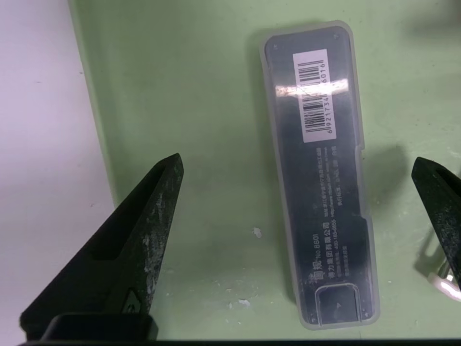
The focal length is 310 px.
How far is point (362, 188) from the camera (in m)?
0.127
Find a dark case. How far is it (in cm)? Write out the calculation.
Position in the image: (318, 177)
Endpoints: (279, 181), (362, 171)
Size in the image = √((362 - 279)² + (181 - 171)²) = 84 px
Actual size ≈ 3.4 cm
Depth = focal length · actual size / size in the image = 310 · 3.4 / 84 = 12.5 cm
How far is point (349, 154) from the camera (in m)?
0.123
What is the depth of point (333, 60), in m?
0.120
